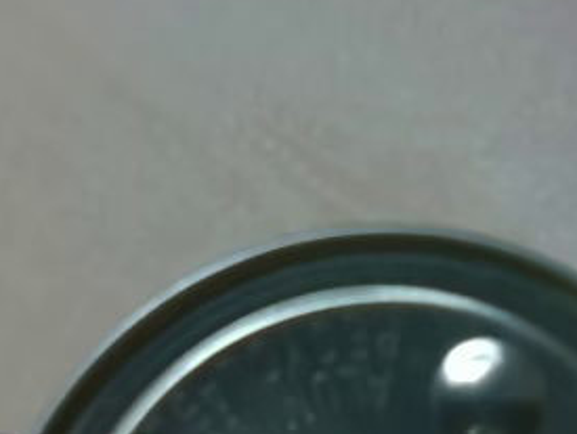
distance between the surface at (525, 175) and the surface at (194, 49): 5.9 cm.
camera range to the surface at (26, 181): 21.3 cm.
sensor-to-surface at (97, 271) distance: 21.3 cm.
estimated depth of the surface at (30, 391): 21.4 cm.
